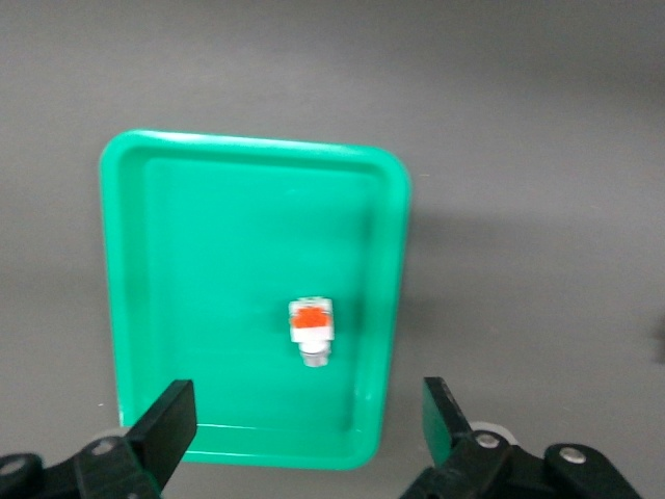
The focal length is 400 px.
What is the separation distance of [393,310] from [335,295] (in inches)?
2.37

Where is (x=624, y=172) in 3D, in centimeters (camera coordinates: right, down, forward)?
(26.9, -7.6, 37.0)

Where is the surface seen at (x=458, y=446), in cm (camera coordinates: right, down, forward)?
(3.3, 5.2, 10.7)

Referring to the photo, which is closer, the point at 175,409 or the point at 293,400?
the point at 175,409

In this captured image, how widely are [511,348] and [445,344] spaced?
0.231 ft

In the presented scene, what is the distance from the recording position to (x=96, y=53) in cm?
34.1

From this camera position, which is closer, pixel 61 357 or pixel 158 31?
pixel 158 31

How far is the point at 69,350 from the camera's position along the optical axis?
0.416 meters

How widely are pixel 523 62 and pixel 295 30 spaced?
19.7cm

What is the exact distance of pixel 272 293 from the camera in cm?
39.9

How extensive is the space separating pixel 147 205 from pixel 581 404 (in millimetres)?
497

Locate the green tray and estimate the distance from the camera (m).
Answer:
(208, 260), 0.390 m

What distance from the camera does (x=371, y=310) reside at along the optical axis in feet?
1.280

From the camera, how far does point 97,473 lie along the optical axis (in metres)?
0.094

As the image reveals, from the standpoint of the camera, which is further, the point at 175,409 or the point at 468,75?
the point at 468,75

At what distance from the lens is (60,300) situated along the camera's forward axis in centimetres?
40.1

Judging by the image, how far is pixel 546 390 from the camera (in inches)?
17.02

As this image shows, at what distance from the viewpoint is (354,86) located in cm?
35.0
